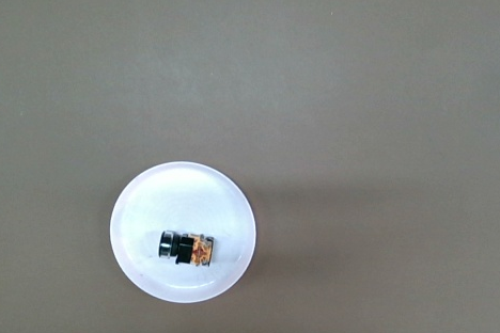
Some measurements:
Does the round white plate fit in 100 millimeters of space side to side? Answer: nope
